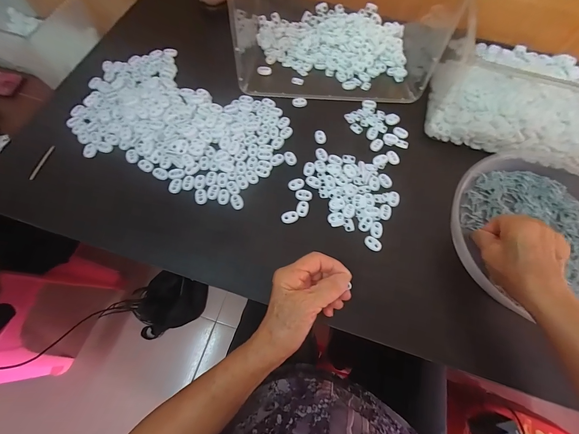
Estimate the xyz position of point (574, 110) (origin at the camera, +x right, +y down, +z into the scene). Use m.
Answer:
(0.435, -0.163, 0.402)

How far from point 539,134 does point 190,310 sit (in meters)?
1.086

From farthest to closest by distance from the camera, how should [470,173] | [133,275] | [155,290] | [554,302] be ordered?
[133,275] → [155,290] → [470,173] → [554,302]

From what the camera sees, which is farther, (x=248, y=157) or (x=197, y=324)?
(x=197, y=324)

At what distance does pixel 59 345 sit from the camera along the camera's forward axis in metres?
0.893

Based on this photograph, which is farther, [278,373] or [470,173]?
[278,373]

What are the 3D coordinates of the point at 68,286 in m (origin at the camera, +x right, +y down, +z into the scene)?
(-0.706, 0.222, 0.841)

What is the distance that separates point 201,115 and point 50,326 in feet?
3.006

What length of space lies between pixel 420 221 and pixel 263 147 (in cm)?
25.1

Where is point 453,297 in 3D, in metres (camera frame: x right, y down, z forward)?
(0.217, 0.108, 0.349)

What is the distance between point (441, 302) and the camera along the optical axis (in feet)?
1.153

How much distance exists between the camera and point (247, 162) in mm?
388

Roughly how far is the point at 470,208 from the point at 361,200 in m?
0.156

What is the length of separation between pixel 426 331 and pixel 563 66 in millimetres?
545

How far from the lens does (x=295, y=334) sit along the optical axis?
0.254 metres

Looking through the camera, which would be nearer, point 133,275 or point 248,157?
point 248,157

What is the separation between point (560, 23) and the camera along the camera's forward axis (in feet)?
1.563

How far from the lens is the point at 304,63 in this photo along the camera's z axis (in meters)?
0.465

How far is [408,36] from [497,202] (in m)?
0.333

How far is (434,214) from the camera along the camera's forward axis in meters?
0.363

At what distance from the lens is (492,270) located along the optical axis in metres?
0.293

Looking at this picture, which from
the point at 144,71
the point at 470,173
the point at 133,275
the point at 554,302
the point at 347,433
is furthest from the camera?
the point at 133,275

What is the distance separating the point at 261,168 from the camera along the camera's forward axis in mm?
385
